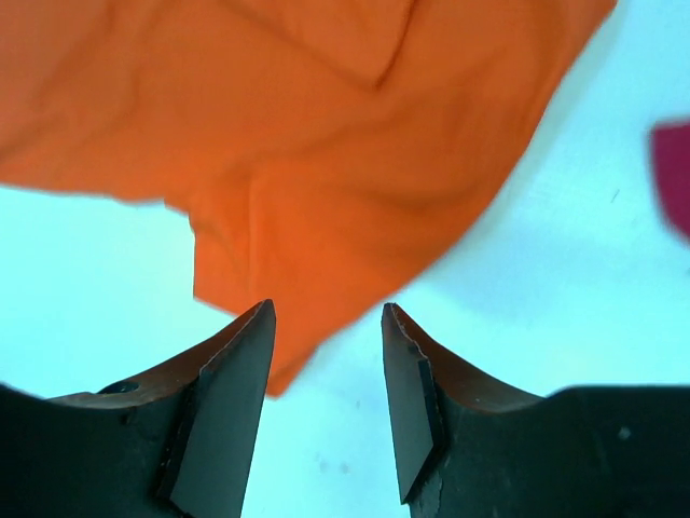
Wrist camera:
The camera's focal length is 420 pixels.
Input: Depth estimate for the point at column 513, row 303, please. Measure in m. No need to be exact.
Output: 0.24 meters
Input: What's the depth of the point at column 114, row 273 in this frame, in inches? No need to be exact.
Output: 14 inches
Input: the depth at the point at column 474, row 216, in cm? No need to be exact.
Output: 24 centimeters
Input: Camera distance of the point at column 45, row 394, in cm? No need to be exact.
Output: 40 centimeters
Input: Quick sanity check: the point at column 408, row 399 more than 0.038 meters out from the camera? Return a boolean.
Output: true
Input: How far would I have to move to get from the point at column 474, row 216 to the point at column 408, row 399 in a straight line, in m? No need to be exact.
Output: 0.17 meters
